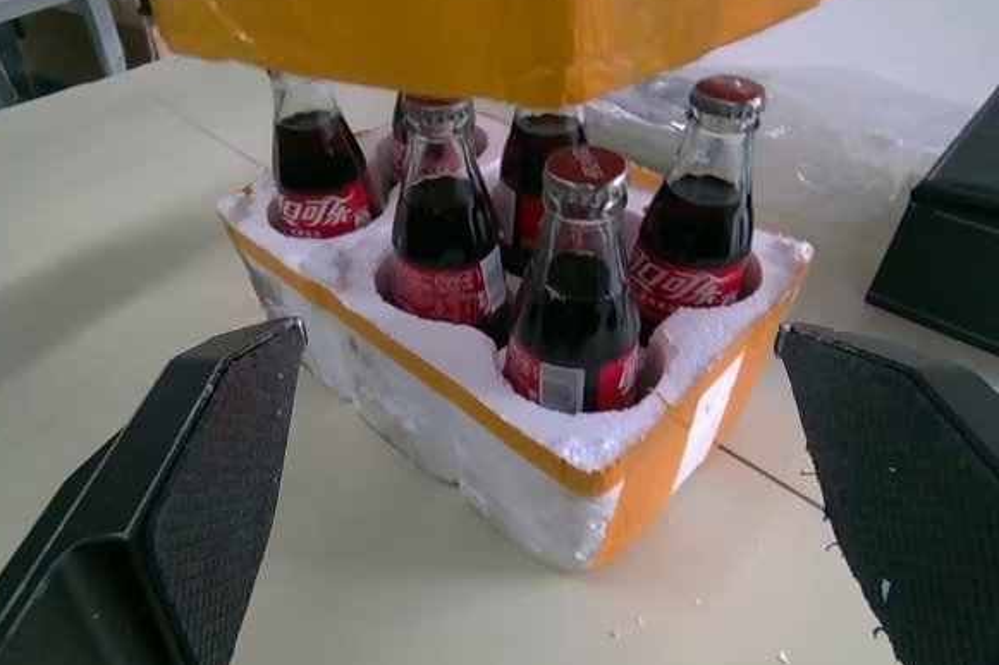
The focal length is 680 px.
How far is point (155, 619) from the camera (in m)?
0.060
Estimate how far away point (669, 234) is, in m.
0.286
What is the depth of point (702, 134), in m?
0.267
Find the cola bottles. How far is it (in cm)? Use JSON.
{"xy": [568, 305], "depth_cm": 23.7}
